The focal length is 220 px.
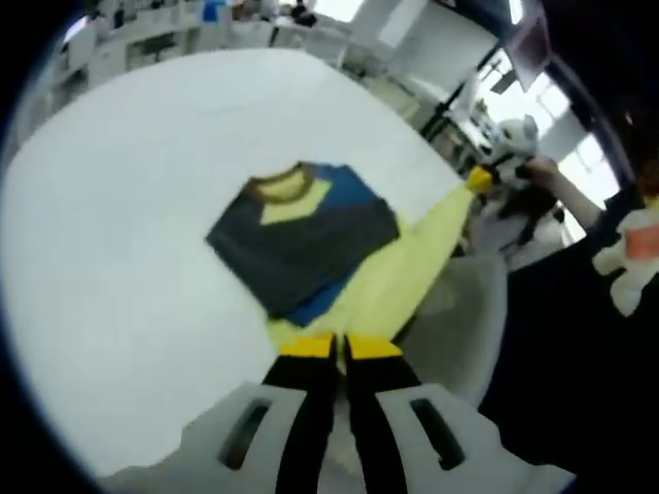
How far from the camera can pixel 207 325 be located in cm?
22.8

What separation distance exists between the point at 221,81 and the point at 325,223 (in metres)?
0.600

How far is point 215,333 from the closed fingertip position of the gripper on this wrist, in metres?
0.196

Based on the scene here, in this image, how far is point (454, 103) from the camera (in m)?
0.754

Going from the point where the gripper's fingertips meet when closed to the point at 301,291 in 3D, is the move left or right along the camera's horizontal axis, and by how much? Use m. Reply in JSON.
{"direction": "left", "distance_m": 0.048}

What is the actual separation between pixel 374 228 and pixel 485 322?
0.252m

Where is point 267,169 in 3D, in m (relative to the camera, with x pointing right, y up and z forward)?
(-0.135, 0.136, 0.387)

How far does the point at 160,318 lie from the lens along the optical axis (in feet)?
0.659

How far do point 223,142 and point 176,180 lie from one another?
13.5cm

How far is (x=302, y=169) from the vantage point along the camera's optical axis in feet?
1.353

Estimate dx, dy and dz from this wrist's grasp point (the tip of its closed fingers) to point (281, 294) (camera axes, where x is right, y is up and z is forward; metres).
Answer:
(-0.073, -0.021, 0.156)

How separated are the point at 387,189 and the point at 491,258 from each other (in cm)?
28.2

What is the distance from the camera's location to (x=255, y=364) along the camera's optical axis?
23.1 centimetres

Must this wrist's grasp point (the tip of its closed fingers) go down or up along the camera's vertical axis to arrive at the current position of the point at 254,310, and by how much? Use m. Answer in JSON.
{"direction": "down", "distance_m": 0.041}

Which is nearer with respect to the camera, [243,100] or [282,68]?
[243,100]

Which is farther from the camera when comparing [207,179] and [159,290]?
[207,179]

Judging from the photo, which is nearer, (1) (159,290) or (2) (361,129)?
(1) (159,290)

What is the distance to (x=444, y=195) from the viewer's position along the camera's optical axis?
2.013ft

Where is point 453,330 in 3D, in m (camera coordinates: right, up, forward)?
(0.177, -0.138, 0.282)

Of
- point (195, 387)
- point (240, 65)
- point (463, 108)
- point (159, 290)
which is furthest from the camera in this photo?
point (463, 108)

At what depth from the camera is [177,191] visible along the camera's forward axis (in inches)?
11.39

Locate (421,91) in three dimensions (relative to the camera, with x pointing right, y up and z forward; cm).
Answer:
(86.9, 155.7, 177.1)

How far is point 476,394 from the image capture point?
0.174m

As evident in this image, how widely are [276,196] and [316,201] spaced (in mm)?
74

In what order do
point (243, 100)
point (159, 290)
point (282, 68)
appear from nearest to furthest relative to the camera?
point (159, 290) → point (243, 100) → point (282, 68)

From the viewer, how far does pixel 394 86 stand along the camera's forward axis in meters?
3.605

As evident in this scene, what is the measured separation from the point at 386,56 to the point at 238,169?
405.0 cm
